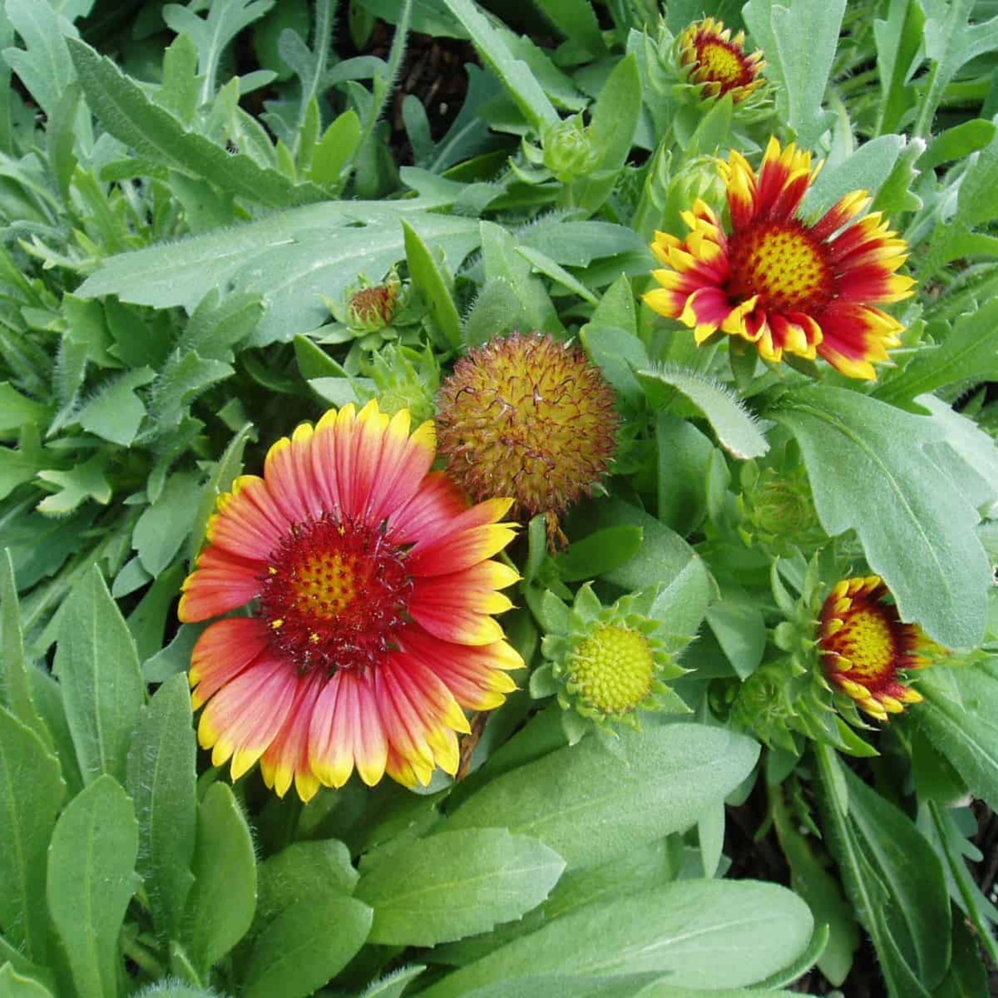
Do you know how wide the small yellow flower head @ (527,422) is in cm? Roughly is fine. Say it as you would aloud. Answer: three centimetres
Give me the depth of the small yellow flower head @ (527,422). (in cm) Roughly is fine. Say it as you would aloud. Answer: twenty-eight centimetres
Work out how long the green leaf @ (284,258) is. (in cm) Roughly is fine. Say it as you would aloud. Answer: ten centimetres
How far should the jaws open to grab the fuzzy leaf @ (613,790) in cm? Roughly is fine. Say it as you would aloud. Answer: two centimetres
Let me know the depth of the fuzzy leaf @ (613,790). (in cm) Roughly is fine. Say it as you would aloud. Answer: thirty centimetres
